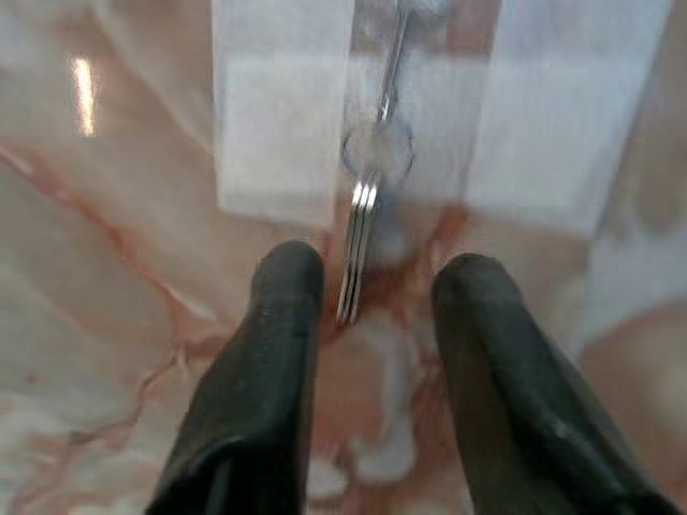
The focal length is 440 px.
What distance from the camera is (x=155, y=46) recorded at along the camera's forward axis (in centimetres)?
10.1

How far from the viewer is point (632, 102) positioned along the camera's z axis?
90mm

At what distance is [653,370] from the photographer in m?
0.118

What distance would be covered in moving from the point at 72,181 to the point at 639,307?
0.513 feet

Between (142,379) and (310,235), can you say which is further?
(142,379)

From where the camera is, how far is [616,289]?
0.357 feet

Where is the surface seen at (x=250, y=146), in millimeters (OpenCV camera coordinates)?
(-24, -27, 107)

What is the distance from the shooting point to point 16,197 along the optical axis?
0.127 meters

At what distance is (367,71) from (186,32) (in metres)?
0.042

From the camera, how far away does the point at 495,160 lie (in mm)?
99

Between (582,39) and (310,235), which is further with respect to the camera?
(310,235)

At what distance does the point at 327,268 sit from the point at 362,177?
27 mm

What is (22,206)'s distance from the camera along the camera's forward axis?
12.8 centimetres

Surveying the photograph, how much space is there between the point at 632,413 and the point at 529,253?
0.203ft

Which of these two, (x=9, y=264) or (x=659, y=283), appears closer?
(x=659, y=283)

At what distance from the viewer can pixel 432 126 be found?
9.8 cm

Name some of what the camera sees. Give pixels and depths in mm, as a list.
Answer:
- small hook [399,32]: 91 mm
- keys [360,230]: 112 mm

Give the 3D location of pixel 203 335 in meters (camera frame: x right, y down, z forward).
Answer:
(-0.046, 0.025, 0.138)
